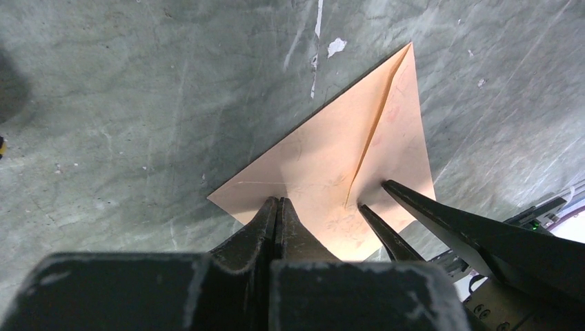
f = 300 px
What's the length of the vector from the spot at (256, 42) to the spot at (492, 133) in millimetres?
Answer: Close to 204 millimetres.
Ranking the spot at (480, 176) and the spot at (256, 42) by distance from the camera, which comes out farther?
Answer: The spot at (480, 176) is further away.
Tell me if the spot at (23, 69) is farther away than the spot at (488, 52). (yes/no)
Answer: no
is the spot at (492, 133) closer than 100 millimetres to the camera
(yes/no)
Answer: no
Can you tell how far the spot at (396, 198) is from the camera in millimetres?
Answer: It's 182 millimetres away.
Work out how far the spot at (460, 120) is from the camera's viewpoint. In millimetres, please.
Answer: Somewhere near 190 millimetres.
